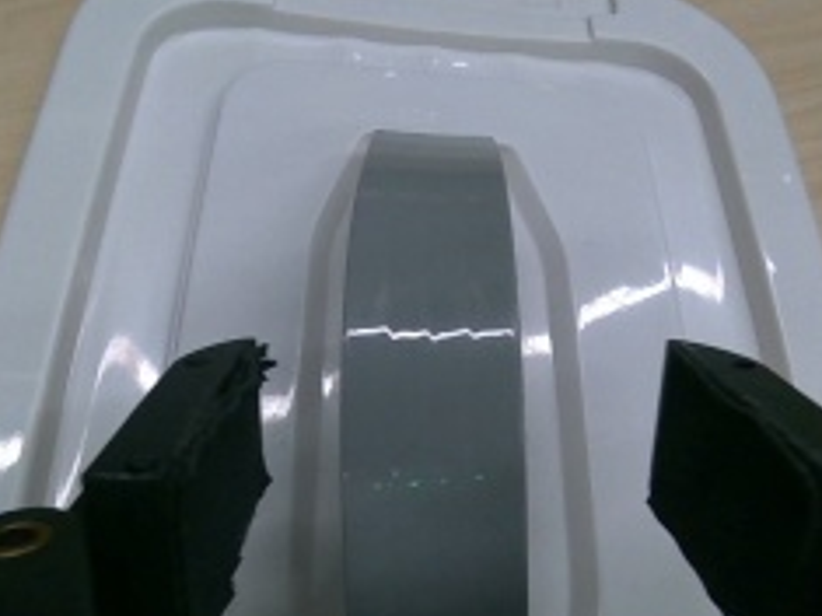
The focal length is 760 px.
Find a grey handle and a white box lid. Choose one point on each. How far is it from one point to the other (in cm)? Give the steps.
Grey handle: pixel (428, 449), depth ≈ 9.6 cm
White box lid: pixel (183, 257), depth ≈ 15.4 cm
Gap across the image ≈ 5.7 cm
Depth gap = 15.4 − 9.6 = 5.8 cm
Straight-line distance = √(gap across the image² + depth gap²) = √(5.7² + 5.8²) = 8.1 cm
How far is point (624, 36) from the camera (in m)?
0.185
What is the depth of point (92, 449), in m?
0.136
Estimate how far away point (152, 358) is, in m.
0.143
